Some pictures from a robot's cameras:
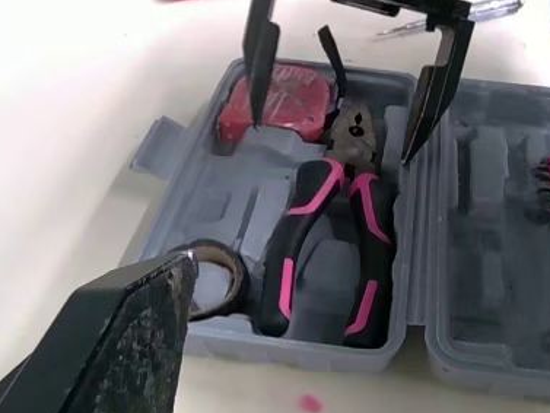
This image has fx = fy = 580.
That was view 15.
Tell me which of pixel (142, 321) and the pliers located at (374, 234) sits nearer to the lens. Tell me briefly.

Closer: pixel (142, 321)

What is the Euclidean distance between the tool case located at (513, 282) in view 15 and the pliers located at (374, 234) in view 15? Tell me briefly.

roughly 6.6 cm

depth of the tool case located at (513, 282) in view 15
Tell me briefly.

24.7 cm, roughly.

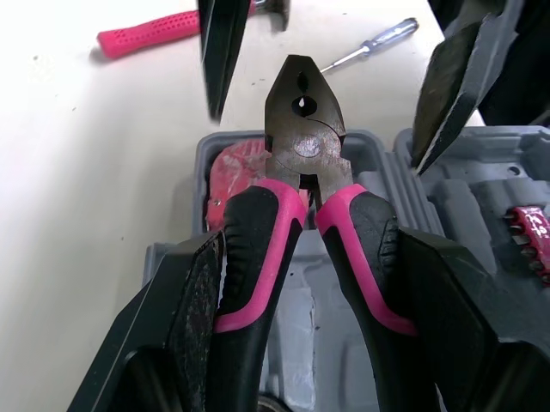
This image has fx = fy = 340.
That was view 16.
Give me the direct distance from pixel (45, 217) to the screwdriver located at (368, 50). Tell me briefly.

Approximately 28.0 cm.

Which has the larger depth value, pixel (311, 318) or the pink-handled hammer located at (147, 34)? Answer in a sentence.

The pink-handled hammer located at (147, 34) is more distant.

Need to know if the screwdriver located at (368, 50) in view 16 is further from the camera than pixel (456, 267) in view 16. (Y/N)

Y

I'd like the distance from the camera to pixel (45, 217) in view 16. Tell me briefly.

20.3 cm or so.

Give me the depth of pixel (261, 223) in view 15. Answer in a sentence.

It's about 27.7 cm away.

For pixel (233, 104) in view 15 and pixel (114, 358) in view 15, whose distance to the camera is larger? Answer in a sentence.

My answer is pixel (233, 104) in view 15.

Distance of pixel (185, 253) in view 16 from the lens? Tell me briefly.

Estimated at 7.6 cm.

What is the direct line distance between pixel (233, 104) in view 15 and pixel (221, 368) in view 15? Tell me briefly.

15.4 cm or so.

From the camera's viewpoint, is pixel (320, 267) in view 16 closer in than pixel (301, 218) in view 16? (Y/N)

N

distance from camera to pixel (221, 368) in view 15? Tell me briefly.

23.5 cm or so.

